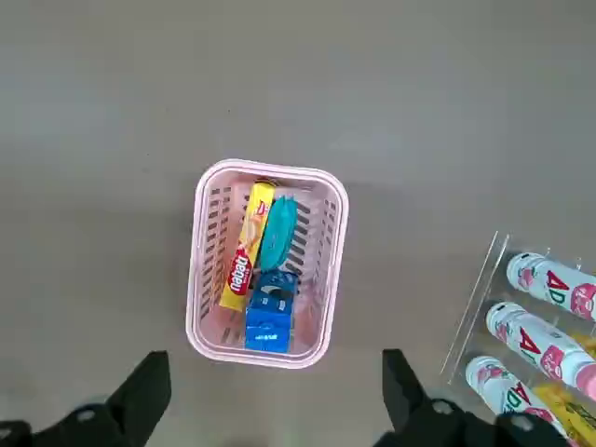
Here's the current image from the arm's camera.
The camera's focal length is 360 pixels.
Tell me whether the jaws would still fall short of the yellow packet at (262,195) once pushed 76 centimetres along their axis.
no
The yellow packet at (262,195) sits on which side of the fingers, left or right?
left
Based on this wrist cam shot, is the pale pink slotted plastic basket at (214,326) left of where the TCP is now?
yes
Does the hand have to go higher or lower in its camera image to point at the yellow packet at (262,195)?
up
How far forward along the tool axis does the pale pink slotted plastic basket sit relative to the gripper's fingertips (centimetres)? Digits only.
37.8
